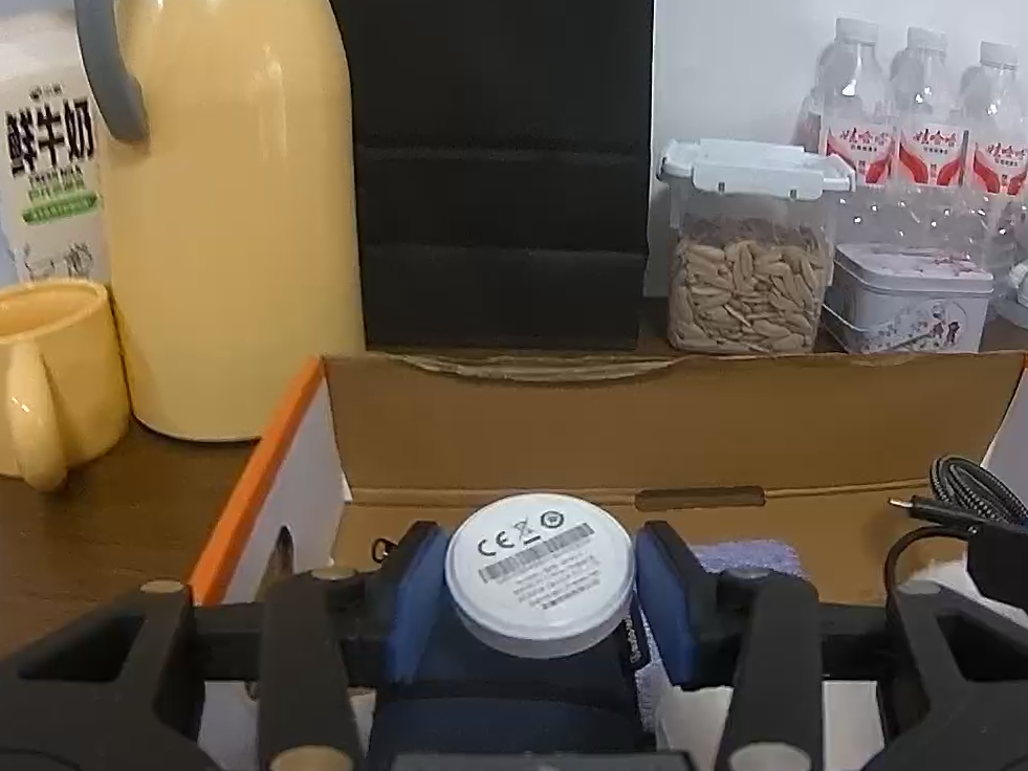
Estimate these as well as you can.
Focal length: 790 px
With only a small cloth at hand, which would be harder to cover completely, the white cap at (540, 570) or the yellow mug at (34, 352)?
the yellow mug
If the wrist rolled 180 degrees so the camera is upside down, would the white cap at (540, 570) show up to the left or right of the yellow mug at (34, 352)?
left
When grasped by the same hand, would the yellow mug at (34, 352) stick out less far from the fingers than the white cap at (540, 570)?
no
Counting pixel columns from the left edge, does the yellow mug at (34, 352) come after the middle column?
no
